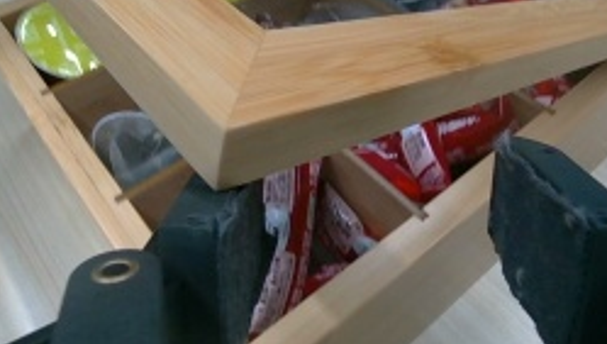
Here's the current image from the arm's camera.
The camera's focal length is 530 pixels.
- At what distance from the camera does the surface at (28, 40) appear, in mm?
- 243 mm
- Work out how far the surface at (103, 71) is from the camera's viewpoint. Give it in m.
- 0.224 m
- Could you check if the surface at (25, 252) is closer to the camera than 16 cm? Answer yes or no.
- No
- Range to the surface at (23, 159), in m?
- 0.294 m
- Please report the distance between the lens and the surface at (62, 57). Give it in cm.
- 24.3 cm
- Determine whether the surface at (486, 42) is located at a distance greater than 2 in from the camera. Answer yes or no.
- Yes
